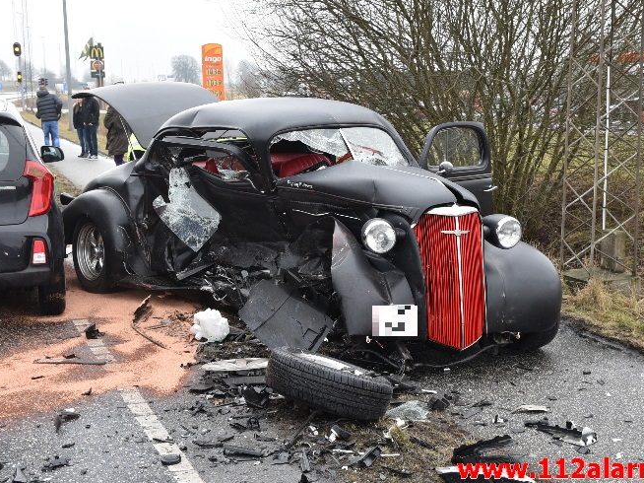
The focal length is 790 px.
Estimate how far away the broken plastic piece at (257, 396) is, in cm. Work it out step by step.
Edges: (242, 394), (270, 394)
Real size ≈ 17.9 cm
Size in the image = 270 - 242 = 28 px
Distance = focal length × real size / size in the image = 790 × 17.9 / 28 = 505.0 cm
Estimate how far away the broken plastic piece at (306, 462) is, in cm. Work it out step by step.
Edges: (302, 448), (307, 473)
Real size ≈ 13.1 cm
Size in the image = √((307 - 302)² + (473 - 448)²) = 25 px
Distance = focal length × real size / size in the image = 790 × 13.1 / 25 = 414.0 cm
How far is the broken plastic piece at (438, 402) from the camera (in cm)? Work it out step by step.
Edges: (427, 403), (450, 403)
Real size ≈ 14.4 cm
Size in the image = 450 - 427 = 23 px
Distance = focal length × real size / size in the image = 790 × 14.4 / 23 = 494.6 cm
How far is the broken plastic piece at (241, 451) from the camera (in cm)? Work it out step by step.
Edges: (223, 450), (263, 453)
Real size ≈ 21.8 cm
Size in the image = √((263 - 223)² + (453 - 450)²) = 40 px
Distance = focal length × real size / size in the image = 790 × 21.8 / 40 = 430.6 cm
